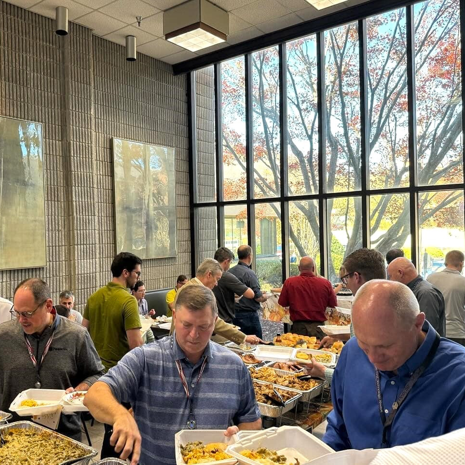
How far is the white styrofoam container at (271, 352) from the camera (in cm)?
390.2
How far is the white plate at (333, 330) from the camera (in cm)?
439.1
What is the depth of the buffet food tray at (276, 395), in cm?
272.5
